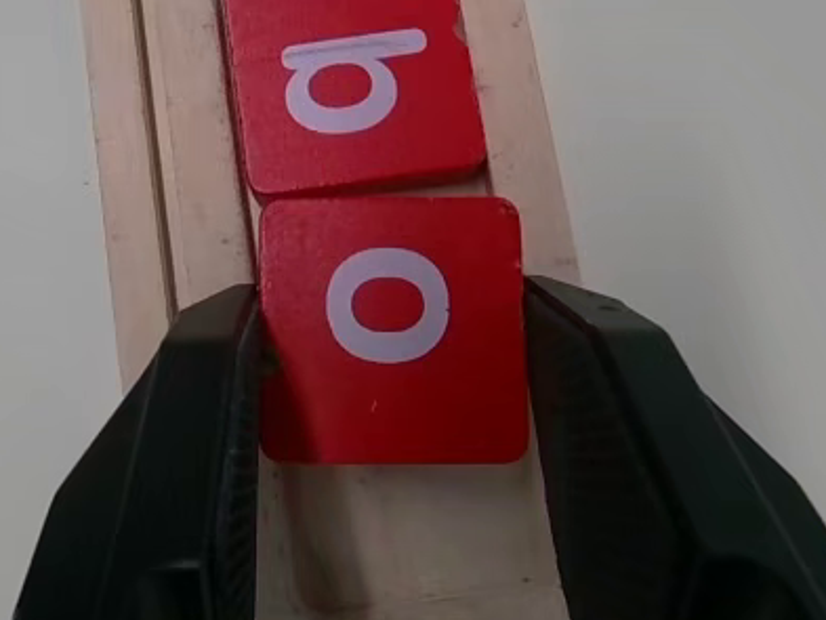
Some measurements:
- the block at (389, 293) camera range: 9.4 centimetres
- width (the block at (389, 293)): 2.9 centimetres
